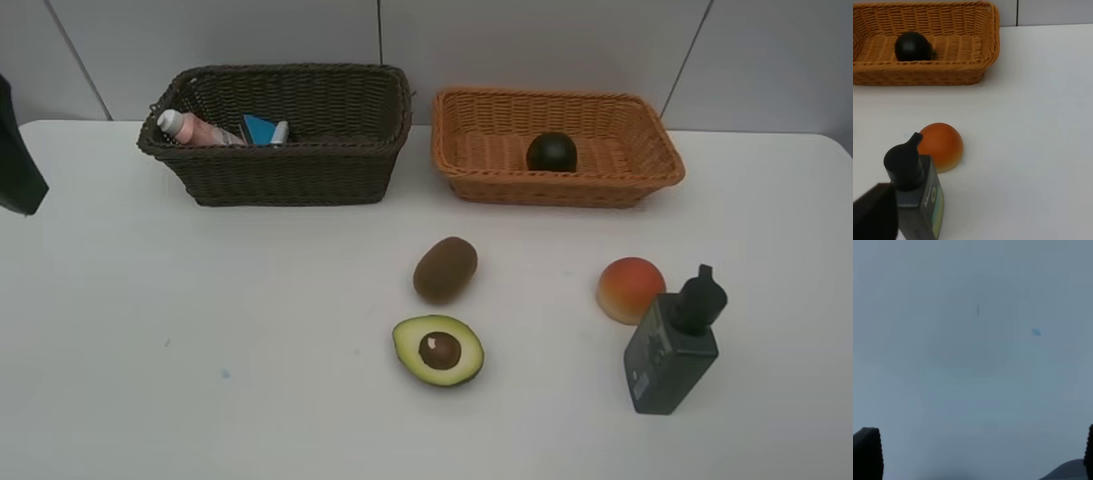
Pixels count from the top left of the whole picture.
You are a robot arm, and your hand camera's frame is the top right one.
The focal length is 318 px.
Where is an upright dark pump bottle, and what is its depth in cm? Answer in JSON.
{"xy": [916, 194], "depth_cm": 29.4}
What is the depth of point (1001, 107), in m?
0.513
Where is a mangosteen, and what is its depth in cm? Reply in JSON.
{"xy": [912, 46], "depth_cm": 53.3}
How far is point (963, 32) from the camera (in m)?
0.655
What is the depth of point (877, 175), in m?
0.431
